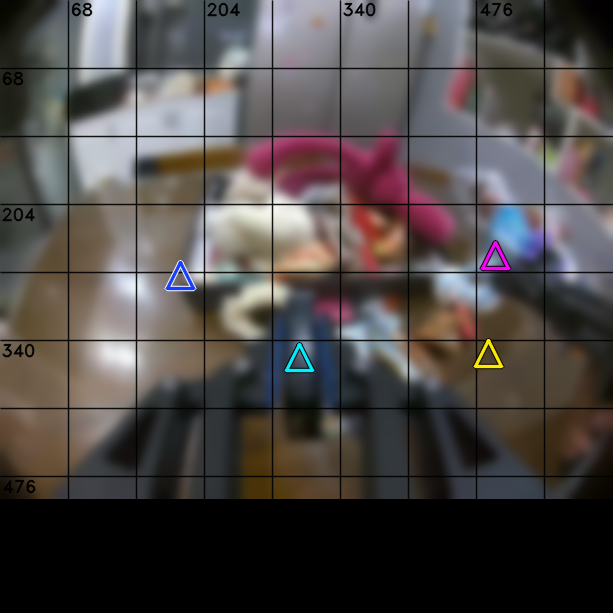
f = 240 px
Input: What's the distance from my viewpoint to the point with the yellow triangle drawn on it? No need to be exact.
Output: About 0.21 m
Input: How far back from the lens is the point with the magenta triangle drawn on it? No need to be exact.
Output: About 0.38 m
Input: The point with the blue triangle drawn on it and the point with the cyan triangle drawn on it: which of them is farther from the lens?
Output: The point with the blue triangle drawn on it
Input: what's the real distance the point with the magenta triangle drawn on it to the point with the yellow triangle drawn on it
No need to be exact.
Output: About 0.28 m
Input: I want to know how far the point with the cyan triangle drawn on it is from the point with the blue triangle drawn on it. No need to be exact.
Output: About 0.14 m
